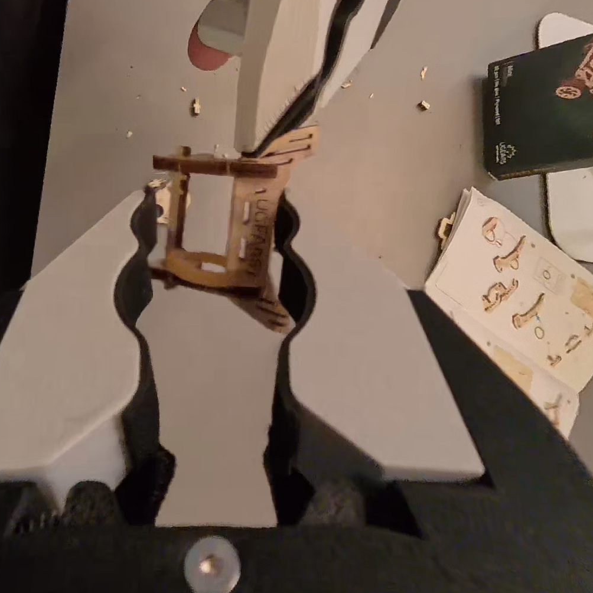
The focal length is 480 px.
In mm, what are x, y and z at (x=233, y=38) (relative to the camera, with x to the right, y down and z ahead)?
(-22, -87, 149)

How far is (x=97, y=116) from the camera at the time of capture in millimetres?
256

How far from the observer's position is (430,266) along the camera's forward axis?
0.370m

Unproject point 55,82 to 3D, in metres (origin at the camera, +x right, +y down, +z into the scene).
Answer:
(-0.143, -0.127, 0.248)

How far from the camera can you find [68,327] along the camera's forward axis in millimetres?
79

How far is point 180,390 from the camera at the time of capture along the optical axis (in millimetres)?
277

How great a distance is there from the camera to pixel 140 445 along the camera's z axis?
75 mm

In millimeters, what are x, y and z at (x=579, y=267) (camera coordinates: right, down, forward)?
(215, -28, 418)

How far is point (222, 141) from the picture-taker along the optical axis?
0.295 meters

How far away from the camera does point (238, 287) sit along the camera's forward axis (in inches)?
5.10

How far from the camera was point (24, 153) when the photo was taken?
0.792 ft

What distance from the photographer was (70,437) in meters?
0.064
